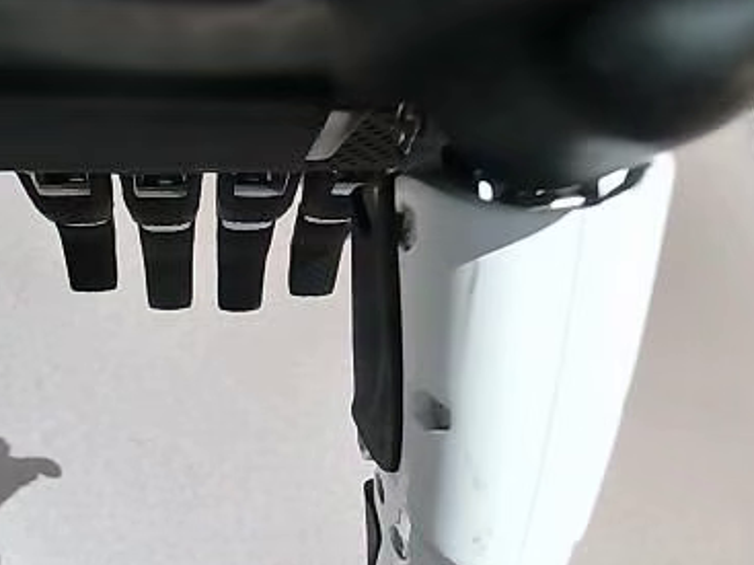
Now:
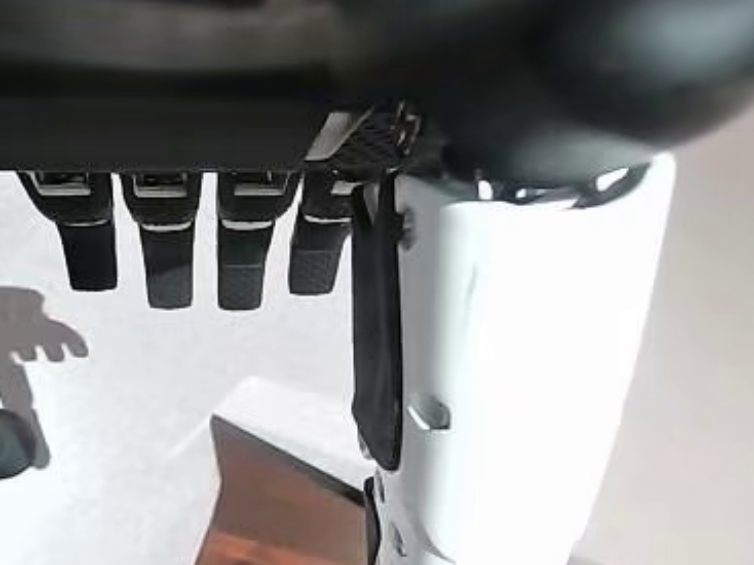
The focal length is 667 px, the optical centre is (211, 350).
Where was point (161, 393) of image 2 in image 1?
out of view
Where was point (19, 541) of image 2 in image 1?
out of view
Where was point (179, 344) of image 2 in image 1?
out of view
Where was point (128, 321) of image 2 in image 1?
out of view
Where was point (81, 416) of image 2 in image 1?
out of view
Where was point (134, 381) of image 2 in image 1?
out of view
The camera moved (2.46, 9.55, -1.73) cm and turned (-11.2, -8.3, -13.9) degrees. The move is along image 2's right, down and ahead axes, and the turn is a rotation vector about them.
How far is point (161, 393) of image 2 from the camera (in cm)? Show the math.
Same point in image 1: out of view, so can't triangulate
Estimated depth: about 66.6 cm
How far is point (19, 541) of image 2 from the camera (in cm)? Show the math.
Same point in image 1: out of view, so can't triangulate
Estimated depth: about 60.5 cm
